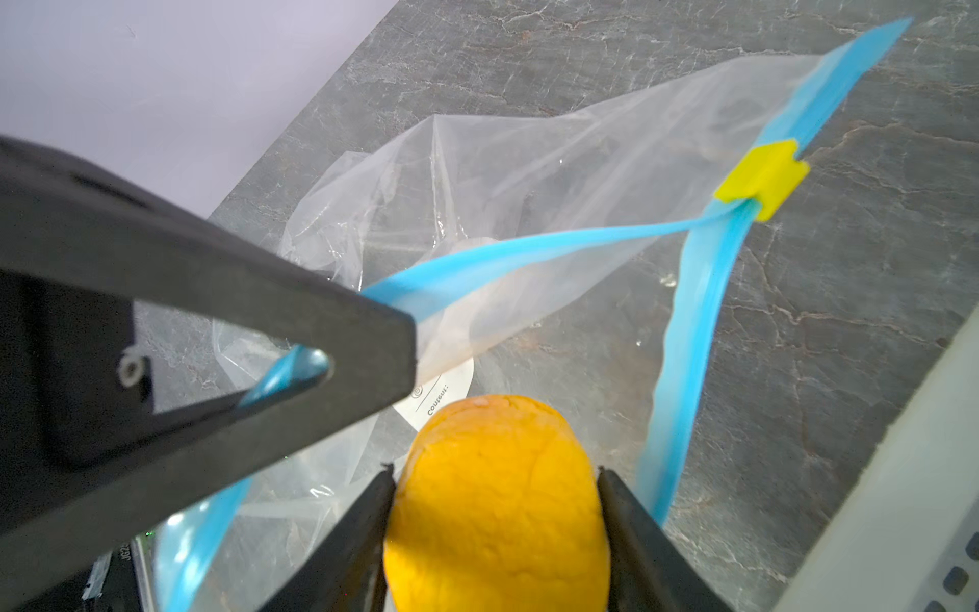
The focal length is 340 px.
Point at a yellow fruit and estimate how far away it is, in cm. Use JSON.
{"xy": [494, 540], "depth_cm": 7.3}
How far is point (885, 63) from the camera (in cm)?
21.6
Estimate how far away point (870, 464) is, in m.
0.16
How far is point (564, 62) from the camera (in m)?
0.31
